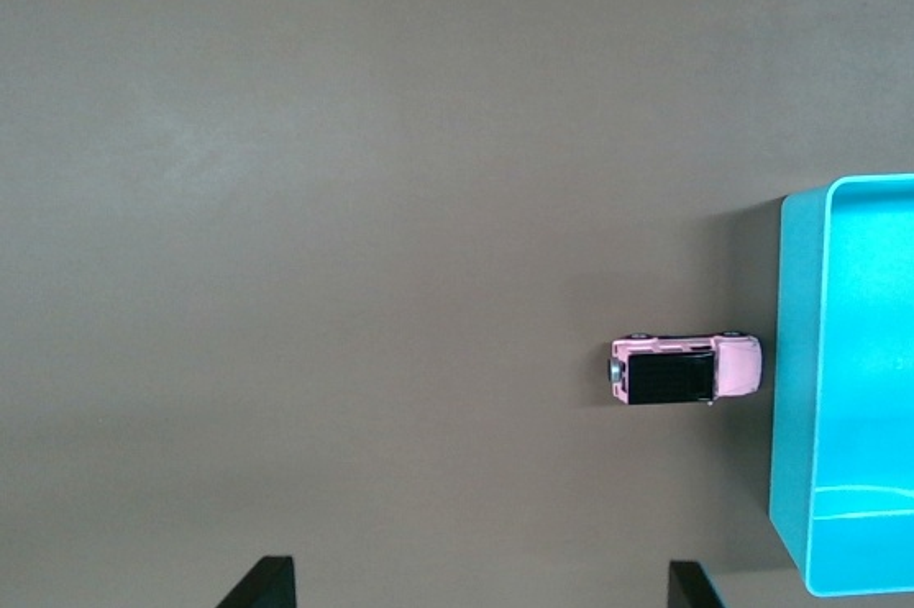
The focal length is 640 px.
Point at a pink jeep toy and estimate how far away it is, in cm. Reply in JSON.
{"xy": [653, 371], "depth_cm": 51.2}
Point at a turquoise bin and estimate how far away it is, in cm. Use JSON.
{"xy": [909, 485], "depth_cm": 58.6}
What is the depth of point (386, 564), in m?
0.593
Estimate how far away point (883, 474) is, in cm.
58.3
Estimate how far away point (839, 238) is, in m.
0.536
